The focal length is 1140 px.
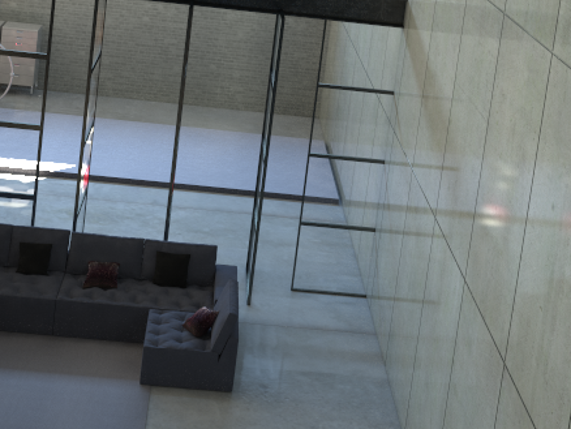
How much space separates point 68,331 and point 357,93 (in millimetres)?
4327

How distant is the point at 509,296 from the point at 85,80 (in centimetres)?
1468

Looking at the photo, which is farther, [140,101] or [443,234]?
[140,101]

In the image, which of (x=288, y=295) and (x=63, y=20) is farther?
(x=63, y=20)

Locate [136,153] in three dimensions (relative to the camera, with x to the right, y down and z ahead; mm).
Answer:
(-2419, -988, 18819)

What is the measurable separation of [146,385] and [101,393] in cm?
49

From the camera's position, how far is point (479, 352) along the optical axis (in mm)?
9331

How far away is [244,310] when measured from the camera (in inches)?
559

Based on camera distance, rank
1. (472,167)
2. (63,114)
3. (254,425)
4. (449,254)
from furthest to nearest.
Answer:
(63,114) → (254,425) → (449,254) → (472,167)

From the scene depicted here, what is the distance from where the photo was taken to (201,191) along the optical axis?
17809mm

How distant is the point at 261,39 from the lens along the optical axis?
21.7 metres

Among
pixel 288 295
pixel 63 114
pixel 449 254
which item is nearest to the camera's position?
pixel 449 254

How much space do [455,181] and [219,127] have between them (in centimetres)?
1098

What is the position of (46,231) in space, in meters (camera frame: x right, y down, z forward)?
(-2.74, 0.17, 13.50)

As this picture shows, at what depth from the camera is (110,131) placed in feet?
64.8

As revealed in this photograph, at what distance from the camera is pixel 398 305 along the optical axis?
42.0 ft

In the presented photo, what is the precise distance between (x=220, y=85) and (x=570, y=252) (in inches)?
602

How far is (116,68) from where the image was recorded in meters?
21.8

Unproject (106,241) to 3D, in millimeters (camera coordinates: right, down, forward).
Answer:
(-2054, 291, 13545)

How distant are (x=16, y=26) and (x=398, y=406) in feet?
20.0

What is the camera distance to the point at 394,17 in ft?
45.0

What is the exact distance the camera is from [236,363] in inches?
513

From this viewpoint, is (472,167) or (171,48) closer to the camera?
(472,167)
